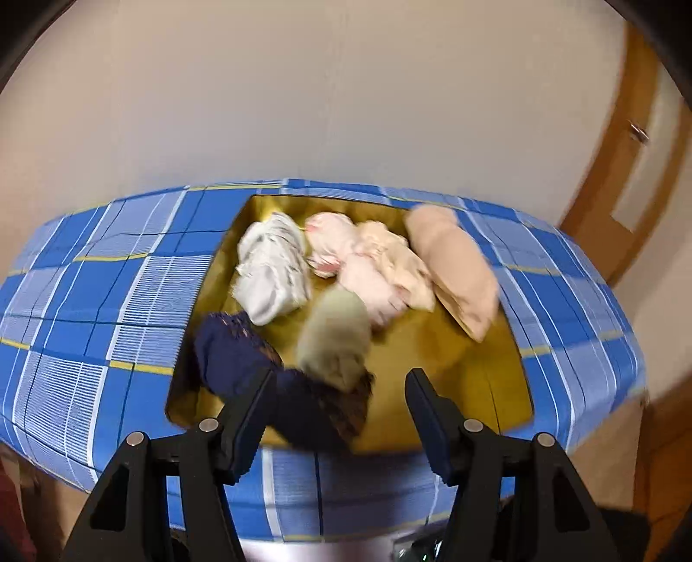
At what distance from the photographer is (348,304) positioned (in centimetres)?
20.2

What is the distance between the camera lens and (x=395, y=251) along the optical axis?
0.865 feet

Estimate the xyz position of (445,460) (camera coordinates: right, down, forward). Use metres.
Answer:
(0.031, 0.047, 0.063)

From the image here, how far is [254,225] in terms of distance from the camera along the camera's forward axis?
0.24m

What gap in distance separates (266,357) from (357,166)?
381 millimetres

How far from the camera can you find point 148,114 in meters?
0.27

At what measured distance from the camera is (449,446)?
6.5cm

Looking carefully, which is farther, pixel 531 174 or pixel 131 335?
pixel 531 174

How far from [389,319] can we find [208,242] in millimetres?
241

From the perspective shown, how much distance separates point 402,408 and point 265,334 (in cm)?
13.7

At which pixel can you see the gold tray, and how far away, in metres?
(475, 368), 0.231 metres

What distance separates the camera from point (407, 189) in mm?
462

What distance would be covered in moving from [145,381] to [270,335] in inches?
5.07

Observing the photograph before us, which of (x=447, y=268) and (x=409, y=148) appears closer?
(x=447, y=268)

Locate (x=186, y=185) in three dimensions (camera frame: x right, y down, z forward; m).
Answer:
(-0.282, -0.210, 0.394)

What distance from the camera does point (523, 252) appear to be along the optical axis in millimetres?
384

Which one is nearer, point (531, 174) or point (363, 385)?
point (363, 385)

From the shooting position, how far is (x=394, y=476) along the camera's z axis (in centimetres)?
16.5
